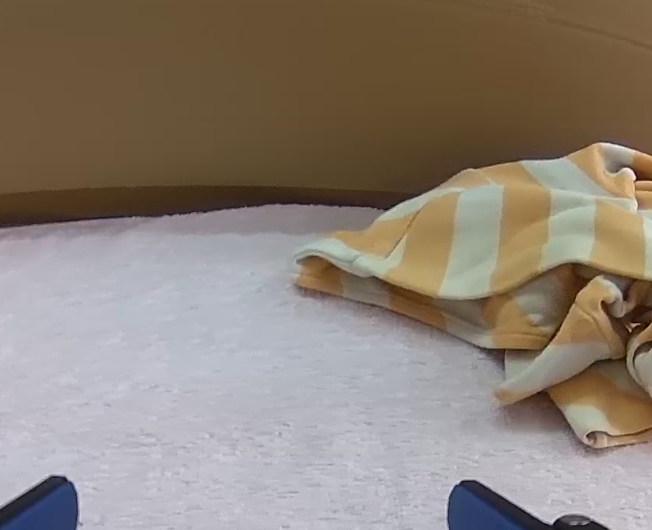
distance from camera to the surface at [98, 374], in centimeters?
25.4 cm

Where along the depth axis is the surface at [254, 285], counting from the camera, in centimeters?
31.8 cm

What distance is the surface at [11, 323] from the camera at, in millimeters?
282 mm

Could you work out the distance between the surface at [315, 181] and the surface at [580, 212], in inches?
7.0 in

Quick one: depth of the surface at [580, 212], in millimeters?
276 mm

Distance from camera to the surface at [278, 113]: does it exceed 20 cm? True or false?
True

